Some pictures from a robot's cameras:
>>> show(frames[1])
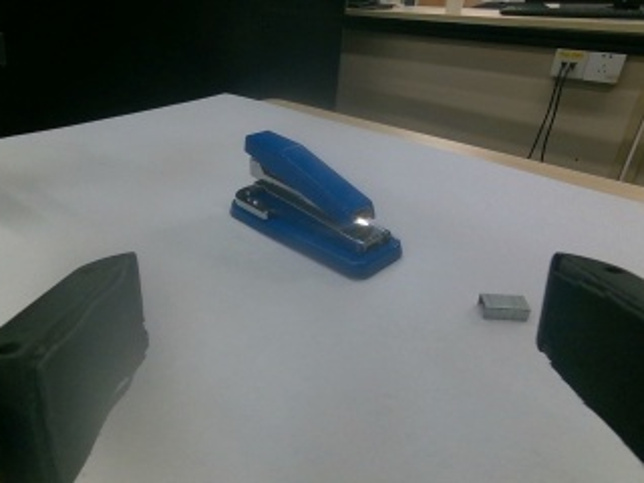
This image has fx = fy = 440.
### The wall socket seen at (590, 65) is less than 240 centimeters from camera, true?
yep

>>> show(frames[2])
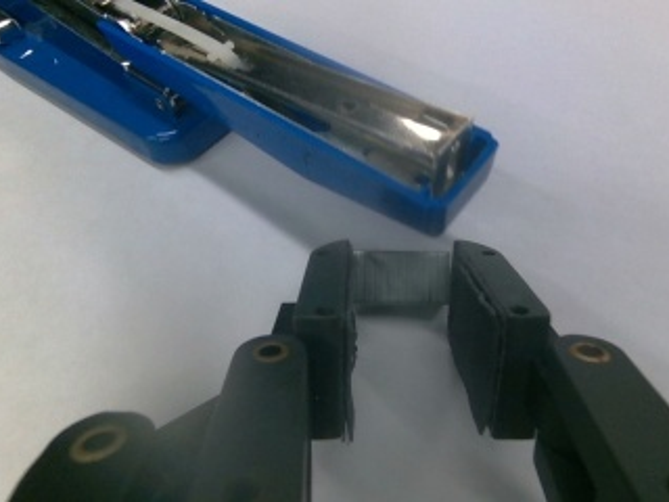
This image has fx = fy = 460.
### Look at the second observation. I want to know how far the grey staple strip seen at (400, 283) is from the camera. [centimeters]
9.5 centimeters

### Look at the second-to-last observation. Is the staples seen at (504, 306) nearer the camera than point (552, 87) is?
yep

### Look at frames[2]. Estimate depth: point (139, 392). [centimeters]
10.7 centimeters

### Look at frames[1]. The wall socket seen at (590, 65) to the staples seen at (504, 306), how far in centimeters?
132.8 centimeters

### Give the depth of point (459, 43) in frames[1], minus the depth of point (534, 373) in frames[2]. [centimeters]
135.9 centimeters

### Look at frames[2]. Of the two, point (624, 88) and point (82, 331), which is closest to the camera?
point (82, 331)

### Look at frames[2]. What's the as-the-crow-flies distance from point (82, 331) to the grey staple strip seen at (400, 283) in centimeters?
8.0 centimeters

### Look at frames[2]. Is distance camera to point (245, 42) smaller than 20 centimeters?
yep

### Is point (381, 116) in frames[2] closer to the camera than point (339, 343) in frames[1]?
yep

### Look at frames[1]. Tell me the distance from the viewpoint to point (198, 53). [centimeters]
90.3 centimeters

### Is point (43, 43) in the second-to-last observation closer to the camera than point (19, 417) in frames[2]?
nope

